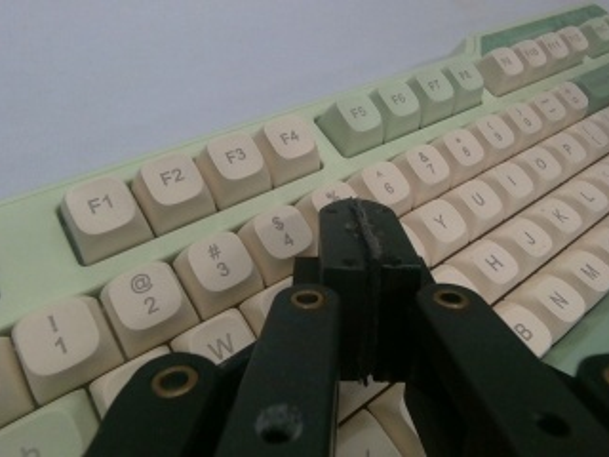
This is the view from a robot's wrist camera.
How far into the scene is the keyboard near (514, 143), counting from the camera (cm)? 15.4 cm
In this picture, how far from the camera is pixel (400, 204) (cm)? 12.7 cm
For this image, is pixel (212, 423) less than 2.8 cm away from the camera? no
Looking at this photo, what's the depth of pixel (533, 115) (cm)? 16.2 cm
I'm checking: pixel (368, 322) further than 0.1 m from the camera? no
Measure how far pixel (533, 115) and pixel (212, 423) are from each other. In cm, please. 16.5 cm
